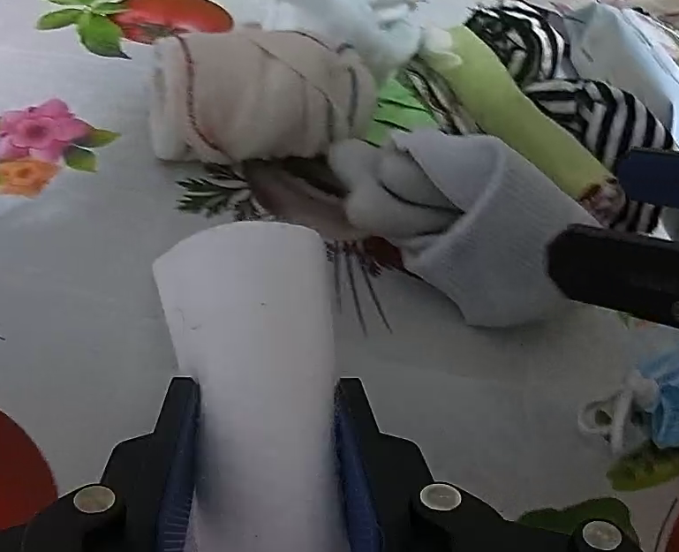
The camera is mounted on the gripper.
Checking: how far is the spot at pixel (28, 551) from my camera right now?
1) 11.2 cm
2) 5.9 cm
2)
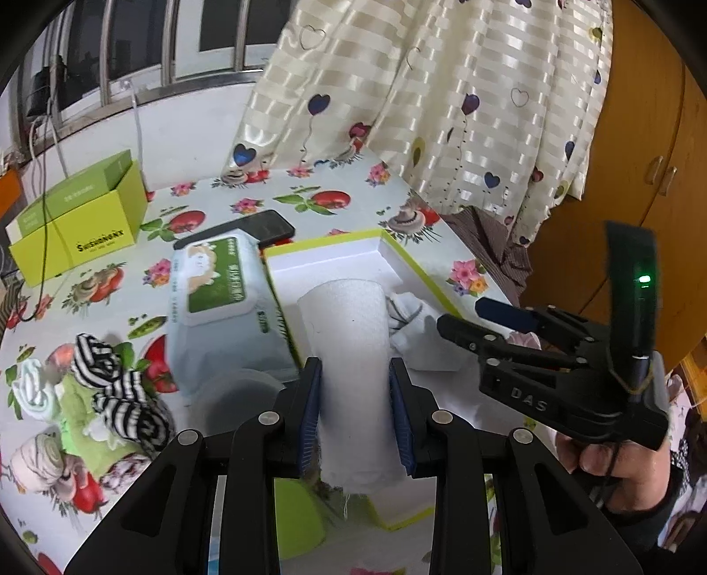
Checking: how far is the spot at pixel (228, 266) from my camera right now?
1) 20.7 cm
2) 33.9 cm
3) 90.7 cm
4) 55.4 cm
1)
